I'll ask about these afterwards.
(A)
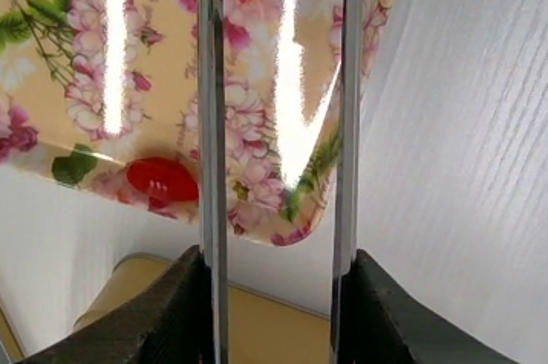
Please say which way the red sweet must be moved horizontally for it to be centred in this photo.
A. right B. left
A
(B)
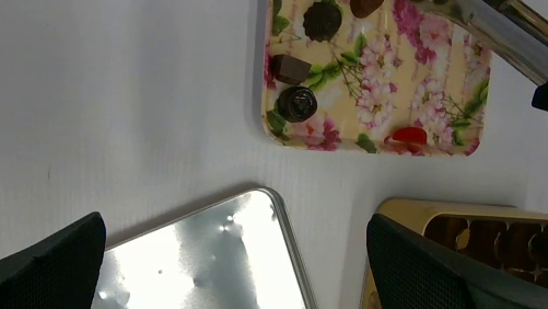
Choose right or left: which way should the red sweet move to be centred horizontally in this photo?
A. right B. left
B
